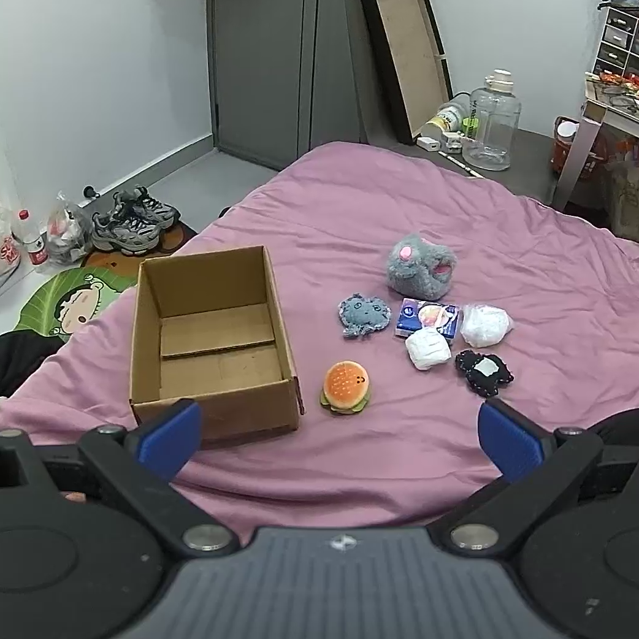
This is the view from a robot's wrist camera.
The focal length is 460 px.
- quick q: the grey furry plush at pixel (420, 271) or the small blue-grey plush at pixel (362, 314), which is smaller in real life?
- the small blue-grey plush
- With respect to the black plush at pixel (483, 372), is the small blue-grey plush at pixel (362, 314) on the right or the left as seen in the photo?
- left
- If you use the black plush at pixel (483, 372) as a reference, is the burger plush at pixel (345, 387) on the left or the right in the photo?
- left
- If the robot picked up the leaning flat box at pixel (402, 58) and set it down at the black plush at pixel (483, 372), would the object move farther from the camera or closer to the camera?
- closer
